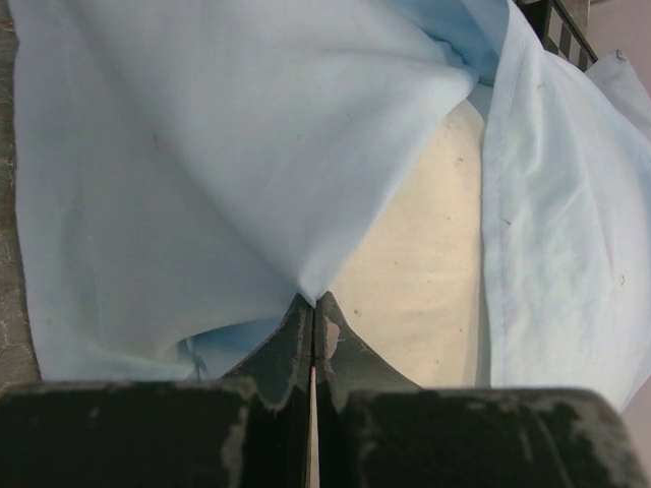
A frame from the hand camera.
[request] hey which is further back, the limp light-blue fabric pillowcase seen at x=187, y=154 or pixel x=51, y=337
[reply] pixel x=51, y=337
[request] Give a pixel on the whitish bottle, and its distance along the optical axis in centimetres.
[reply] not visible
